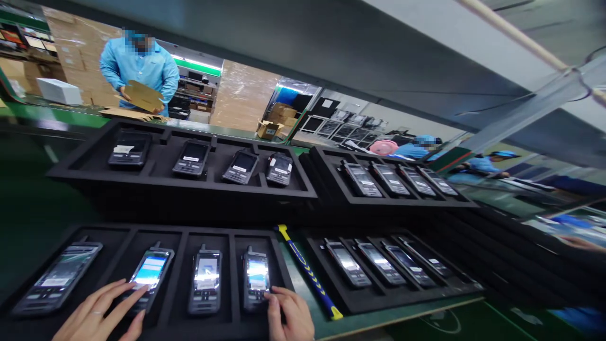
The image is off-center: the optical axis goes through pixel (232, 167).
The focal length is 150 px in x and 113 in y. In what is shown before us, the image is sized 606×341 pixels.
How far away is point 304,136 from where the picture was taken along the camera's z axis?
1512 millimetres

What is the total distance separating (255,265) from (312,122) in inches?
175.72

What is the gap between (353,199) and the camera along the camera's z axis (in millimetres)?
322

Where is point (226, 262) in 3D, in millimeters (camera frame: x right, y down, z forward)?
(-14, 278, 329)

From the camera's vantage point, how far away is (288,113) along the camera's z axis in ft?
11.525

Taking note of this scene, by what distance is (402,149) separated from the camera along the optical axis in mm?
2474

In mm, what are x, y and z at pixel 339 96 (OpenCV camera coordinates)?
(3535, -3061, 4937)

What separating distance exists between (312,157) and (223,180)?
11.55 inches

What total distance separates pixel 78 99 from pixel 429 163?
2058 mm

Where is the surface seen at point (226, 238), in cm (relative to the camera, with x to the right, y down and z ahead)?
(-1.7, 24.2, 38.4)

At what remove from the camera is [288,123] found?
351.8 cm

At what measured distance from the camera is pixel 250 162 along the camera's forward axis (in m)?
0.357

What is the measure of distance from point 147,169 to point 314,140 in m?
1.650

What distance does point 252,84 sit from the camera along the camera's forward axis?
2.981 m

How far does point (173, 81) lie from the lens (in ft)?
4.194

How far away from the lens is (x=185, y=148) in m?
0.335

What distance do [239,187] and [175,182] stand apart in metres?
0.122

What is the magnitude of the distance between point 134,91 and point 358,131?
17.788ft
